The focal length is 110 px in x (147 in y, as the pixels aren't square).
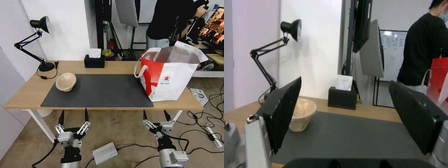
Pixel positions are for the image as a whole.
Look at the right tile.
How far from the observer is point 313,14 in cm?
93.9

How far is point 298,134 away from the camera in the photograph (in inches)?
17.93

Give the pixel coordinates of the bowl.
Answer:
[302, 114]

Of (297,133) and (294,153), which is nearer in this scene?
(294,153)

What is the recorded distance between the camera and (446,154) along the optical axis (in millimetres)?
71

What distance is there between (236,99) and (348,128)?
108.9 cm

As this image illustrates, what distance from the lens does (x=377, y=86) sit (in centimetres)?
224.3

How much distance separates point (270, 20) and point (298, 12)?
9.44 inches

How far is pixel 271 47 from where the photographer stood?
0.962 metres

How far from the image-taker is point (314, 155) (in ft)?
1.178

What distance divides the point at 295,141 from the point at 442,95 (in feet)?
1.772

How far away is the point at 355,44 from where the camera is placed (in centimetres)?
109.9

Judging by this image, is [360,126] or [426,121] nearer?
[426,121]

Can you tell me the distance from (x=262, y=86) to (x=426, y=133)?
1160 mm

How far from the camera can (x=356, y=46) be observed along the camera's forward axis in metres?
1.116

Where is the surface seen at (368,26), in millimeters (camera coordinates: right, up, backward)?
(255, 335, -873)

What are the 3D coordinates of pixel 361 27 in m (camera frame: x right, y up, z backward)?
(0.207, 0.350, -0.918)

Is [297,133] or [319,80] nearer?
[297,133]
